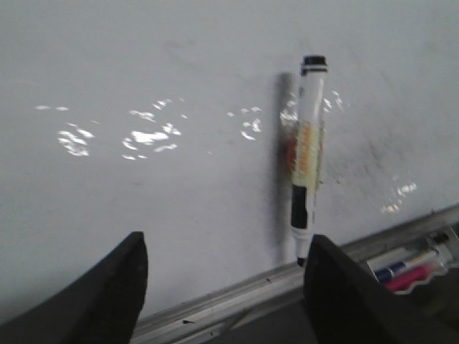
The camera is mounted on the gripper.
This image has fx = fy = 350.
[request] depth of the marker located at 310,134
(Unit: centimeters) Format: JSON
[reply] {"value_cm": 21.8}
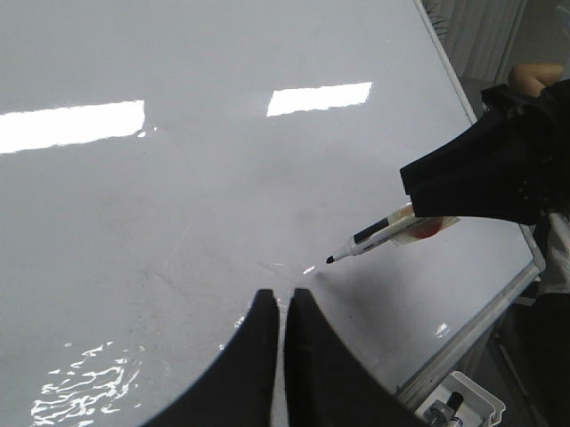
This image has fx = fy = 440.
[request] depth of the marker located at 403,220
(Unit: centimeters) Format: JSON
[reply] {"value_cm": 30.3}
